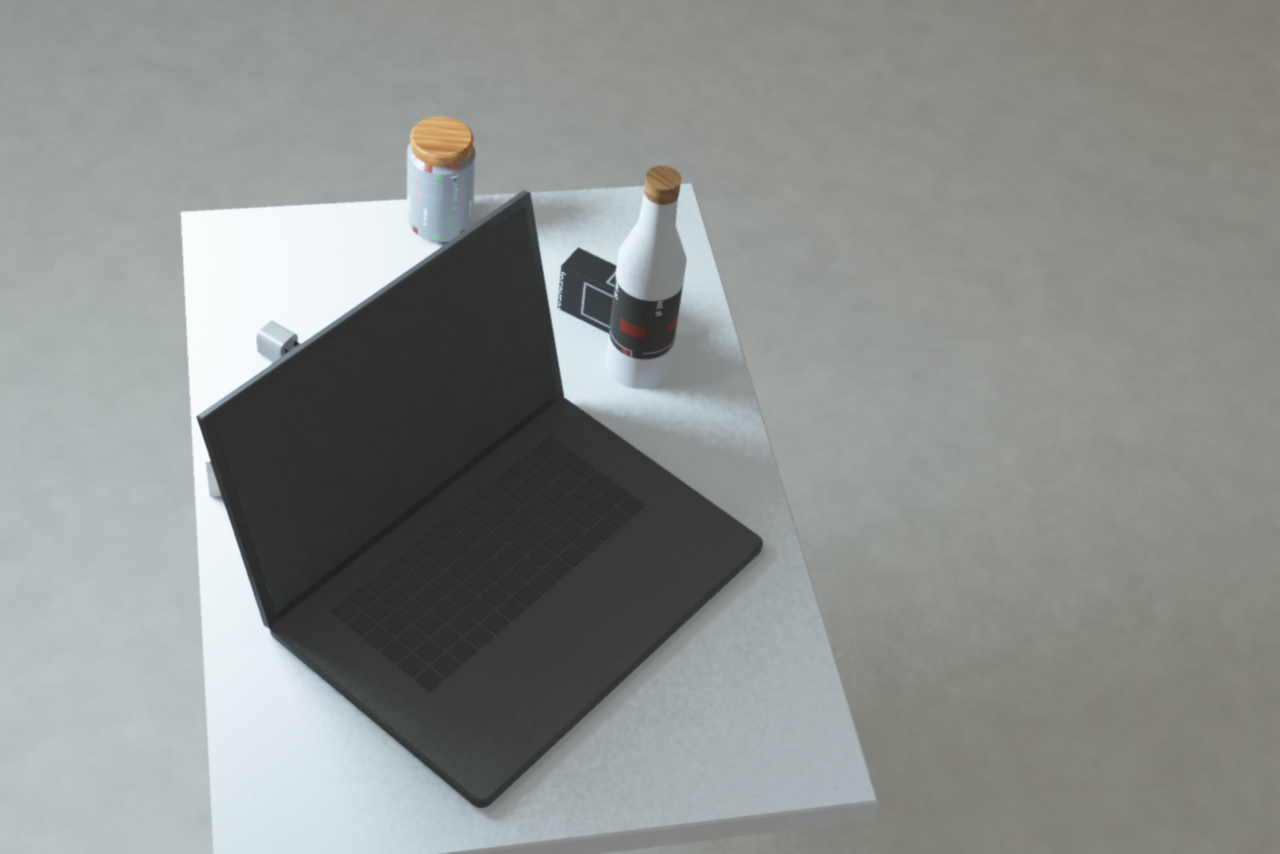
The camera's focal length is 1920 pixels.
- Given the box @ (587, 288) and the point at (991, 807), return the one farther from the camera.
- the point at (991, 807)
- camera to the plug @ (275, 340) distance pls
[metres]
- 1.71 m
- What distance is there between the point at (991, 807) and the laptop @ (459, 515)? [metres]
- 1.21 m
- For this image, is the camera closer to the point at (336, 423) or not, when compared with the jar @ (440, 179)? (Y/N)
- Y
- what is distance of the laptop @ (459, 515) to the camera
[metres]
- 1.63 m
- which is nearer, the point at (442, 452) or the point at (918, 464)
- the point at (442, 452)
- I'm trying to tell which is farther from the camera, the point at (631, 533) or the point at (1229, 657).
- the point at (1229, 657)
